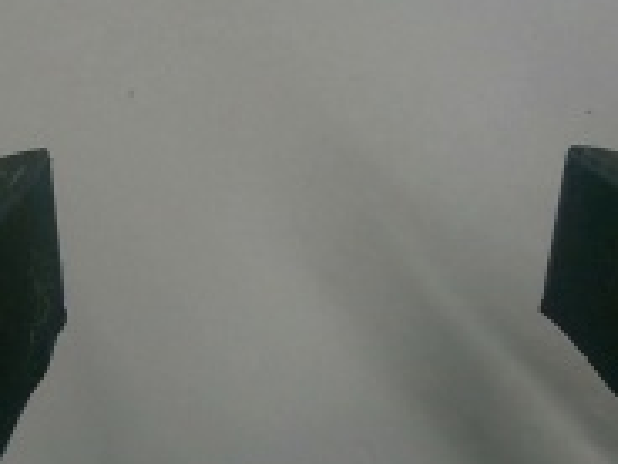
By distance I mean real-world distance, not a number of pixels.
Next, the distance between the point at <599, 455> and the point at <102, 102>. -> about 14.2 cm
Tell which is farther away: the point at <602, 200> or the point at <297, 119>. -> the point at <297, 119>
Give the depth of the point at <599, 455> relative to the camera. -> about 13.9 cm
the depth at the point at <102, 102>? -> about 19.2 cm
